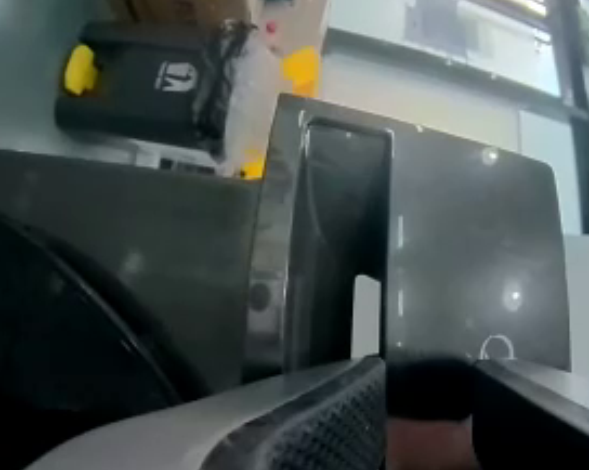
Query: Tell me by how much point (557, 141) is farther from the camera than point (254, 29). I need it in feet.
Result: 2.7
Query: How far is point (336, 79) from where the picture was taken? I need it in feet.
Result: 5.4
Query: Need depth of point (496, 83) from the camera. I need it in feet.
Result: 5.2
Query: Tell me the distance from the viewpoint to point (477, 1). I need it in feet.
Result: 5.6
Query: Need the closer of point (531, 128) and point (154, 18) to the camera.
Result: point (154, 18)
